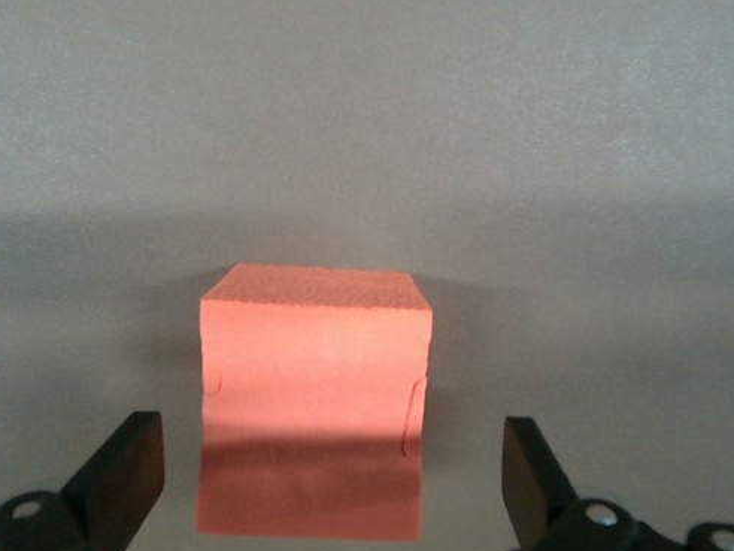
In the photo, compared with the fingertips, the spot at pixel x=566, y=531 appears lower.
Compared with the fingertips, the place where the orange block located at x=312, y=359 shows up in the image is higher.
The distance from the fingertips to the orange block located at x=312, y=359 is 4.0 cm.
